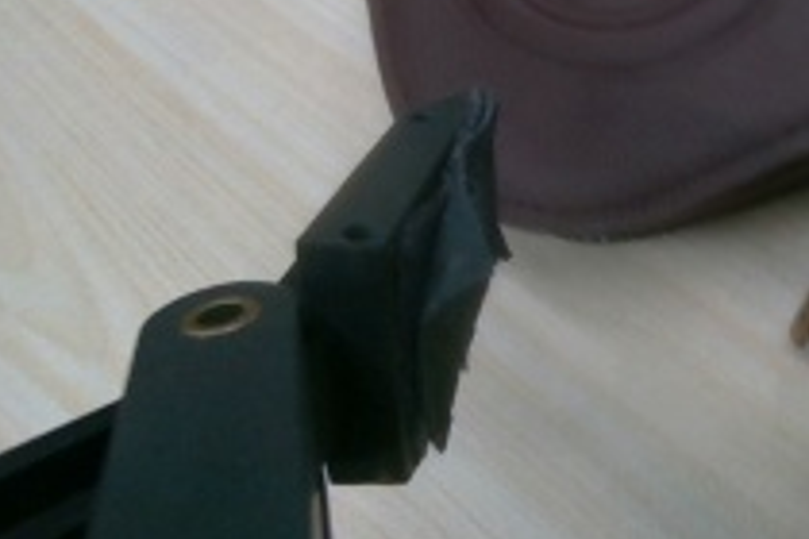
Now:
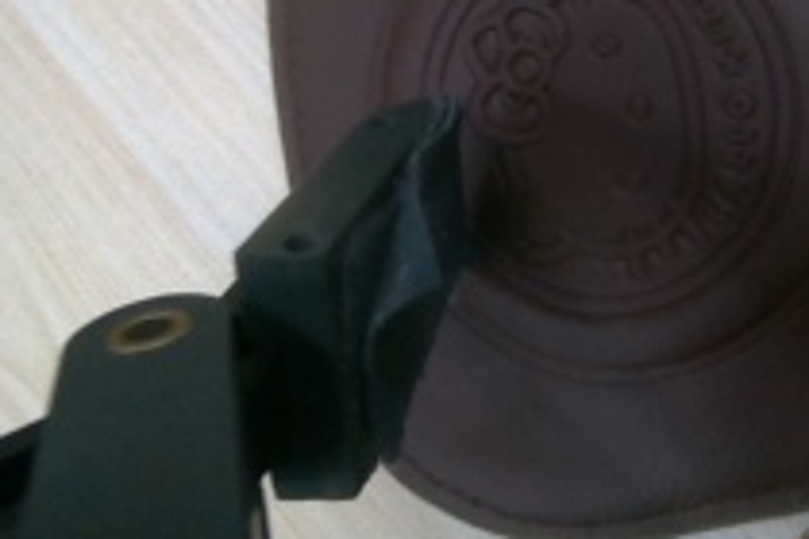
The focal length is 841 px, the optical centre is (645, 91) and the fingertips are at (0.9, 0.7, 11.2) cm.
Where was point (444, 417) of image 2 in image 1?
[521, 137]
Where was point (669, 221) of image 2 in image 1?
out of view
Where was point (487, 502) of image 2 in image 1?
[551, 206]
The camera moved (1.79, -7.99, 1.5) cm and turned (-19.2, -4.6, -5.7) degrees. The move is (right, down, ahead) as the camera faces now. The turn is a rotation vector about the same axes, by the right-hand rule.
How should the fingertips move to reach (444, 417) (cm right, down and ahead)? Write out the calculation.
In image 1: (521, 137)
Lens distortion: small
Corrected for the turn = (521, 137) rotated by (19.2, 4.6, 5.7) degrees = (597, -160)
Parallax in y = -160 - 417 = -577 px
Pixels from centre = -160 - 91 = -251 px
Depth = (focal length * move down - pixels from centre * move ahead) / parallax = (841 * (-7.99) - (-251) * 1.5) / (-577) = (-6719.59 - (-376.5)) / (-577) = -6343.09 / (-577) = 11.0 cm
Right of the camera = (x - centre x) * depth / focal length = (444 - 645) * 11.0 / 841 = -2.6 cm
Down from the camera = (y - centre y) * depth / focal length = (417 - 91) * 11.0 / 841 = 4.3 cm
From the fingertips = (right, down, depth) - fingertips = (-2.6, 4.3, 11.0) - (0.9, 0.7, 11.2) = (-3.5, 3.6, -0.2) cm
Would the fingertips close on that exact spot? no
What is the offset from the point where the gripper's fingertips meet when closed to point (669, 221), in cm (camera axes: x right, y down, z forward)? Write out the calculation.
In image 1: out of view, so can't triangulate
Estimated depth ≈ 10.9 cm
Right of the camera = (x - centre x) * depth / focal length = (669 - 645) * 10.9 / 841 = 0.3 cm
Down from the camera = (y - centre y) * depth / focal length = (221 - 91) * 10.9 / 841 = 1.7 cm
From the fingertips = (right, down, depth) - fingertips = (0.3, 1.7, 10.9) - (0.9, 0.7, 11.2) = (-0.6, 1.0, -0.3) cm
Would the fingertips close on that exact spot? yes
